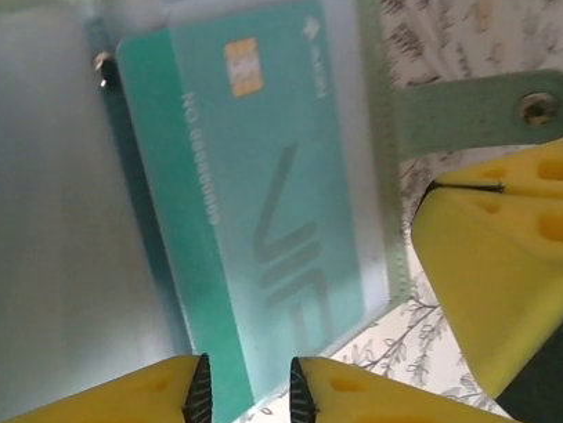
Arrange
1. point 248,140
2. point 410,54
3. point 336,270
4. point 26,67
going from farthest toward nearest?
point 410,54
point 336,270
point 248,140
point 26,67

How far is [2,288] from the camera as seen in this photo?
0.08m

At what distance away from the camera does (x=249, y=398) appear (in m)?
0.13

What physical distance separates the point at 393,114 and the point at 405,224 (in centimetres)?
3.8

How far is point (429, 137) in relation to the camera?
16.8cm

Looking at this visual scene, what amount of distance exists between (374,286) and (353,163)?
37 millimetres

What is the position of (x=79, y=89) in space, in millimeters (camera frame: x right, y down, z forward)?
(-34, -21, 88)

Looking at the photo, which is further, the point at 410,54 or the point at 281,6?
the point at 410,54

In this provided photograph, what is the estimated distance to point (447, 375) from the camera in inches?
8.28

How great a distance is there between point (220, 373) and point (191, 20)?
0.245 feet

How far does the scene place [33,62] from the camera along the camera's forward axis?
82 mm

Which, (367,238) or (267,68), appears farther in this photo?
(367,238)

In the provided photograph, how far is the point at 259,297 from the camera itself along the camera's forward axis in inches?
4.85

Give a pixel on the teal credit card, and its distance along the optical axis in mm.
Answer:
[251,210], 117 mm

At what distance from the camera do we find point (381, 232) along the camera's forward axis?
6.01 inches

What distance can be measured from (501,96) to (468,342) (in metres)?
0.07

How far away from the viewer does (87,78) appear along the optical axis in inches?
3.48

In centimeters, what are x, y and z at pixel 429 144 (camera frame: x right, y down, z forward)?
(4.5, -2.1, 16.9)
